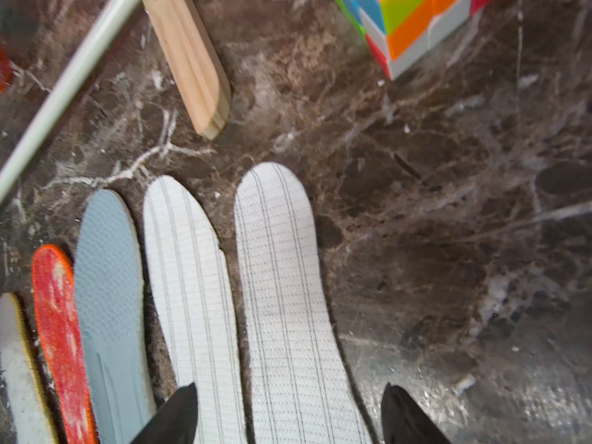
[request] What's the depth of the point at (177, 374) in this frame?
[reply] 7.9 in
[request] Is the point at (367, 390) more than 3.4 in from where the picture was taken? (yes/no)
[reply] yes
[request] Can you tell how far the point at (10, 66) is from the camera?
[reply] 12.7 in
[request] Is the point at (343, 399) less than 2 in from the camera? (yes/no)
[reply] no
